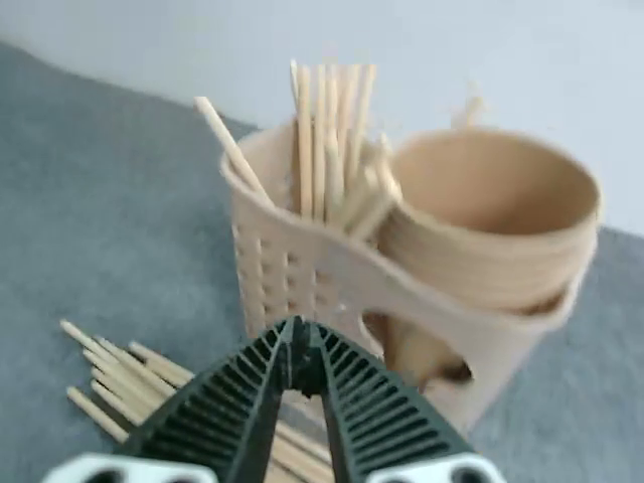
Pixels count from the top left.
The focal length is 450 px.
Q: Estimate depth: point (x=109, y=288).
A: 33.5 centimeters
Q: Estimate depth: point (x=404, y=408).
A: 9.1 centimeters
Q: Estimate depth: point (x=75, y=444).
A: 25.2 centimeters
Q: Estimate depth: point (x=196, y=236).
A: 38.4 centimeters
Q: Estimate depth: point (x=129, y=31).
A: 50.7 centimeters
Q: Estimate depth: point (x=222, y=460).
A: 7.9 centimeters
